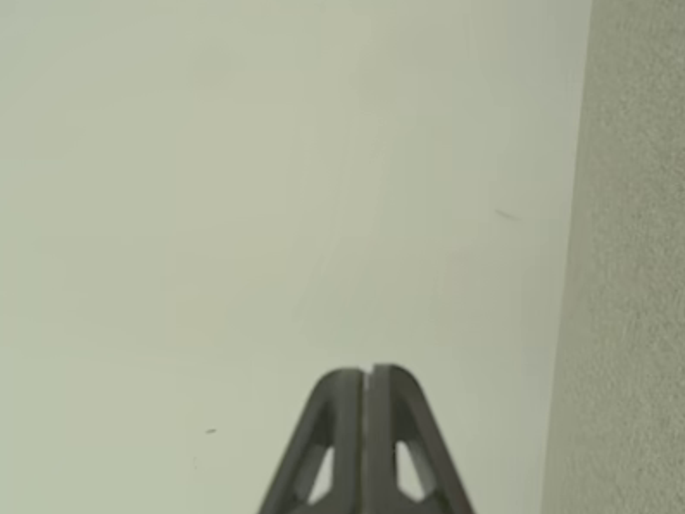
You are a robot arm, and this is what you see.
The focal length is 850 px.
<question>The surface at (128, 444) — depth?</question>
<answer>22.2in</answer>
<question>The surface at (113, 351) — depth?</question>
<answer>21.5in</answer>
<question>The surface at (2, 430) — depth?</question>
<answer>21.6in</answer>
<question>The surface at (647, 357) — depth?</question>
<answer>13.2in</answer>
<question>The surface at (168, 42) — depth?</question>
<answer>19.7in</answer>
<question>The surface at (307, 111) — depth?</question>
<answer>20.4in</answer>
